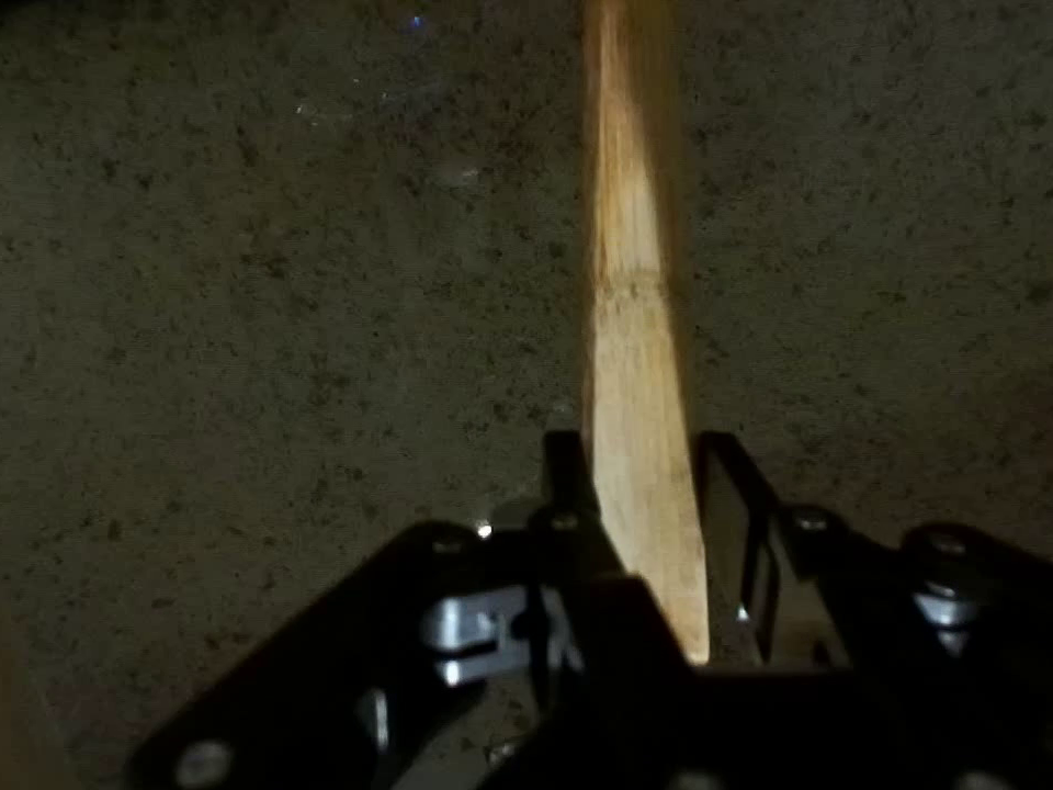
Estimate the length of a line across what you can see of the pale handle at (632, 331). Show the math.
Physical size ≈ 2.0 cm
Endpoints: (585, 334), (678, 329)
Size in the image = √((678 - 585)² + (334 - 329)²) = 93 px
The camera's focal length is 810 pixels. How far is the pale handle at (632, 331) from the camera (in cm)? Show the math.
Distance = focal length × physical size / size in the image = 810 × 2.0 / 93 = 17.4 cm
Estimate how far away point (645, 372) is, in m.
0.168
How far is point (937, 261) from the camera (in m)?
0.489
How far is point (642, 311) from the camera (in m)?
0.170
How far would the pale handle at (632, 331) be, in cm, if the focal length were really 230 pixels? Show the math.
Distance = focal length × physical size / size in the image = 230 × 2.0 / 93 = 4.9 cm
